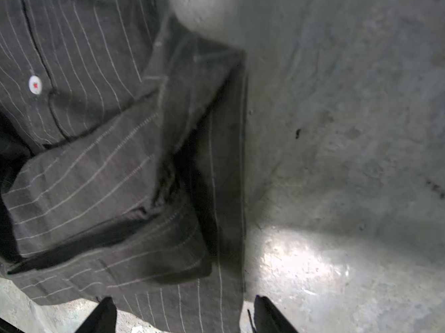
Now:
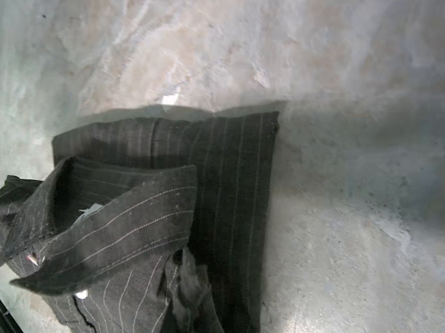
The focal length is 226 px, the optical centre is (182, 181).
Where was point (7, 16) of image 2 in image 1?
out of view
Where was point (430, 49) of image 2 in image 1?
out of view
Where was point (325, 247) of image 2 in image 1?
[189, 12]
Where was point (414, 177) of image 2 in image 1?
out of view
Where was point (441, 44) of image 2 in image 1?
out of view
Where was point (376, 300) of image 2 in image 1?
[240, 34]
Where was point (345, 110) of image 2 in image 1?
out of view
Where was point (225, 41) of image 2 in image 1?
out of view
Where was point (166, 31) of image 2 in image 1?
out of view
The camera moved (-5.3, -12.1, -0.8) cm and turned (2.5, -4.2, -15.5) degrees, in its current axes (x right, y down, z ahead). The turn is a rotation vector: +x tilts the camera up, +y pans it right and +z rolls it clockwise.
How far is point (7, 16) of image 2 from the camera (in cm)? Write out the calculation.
In image 1: out of view, so can't triangulate
Depth: about 42.9 cm
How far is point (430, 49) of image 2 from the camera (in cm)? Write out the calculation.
In image 1: out of view, so can't triangulate
Depth: about 11.5 cm
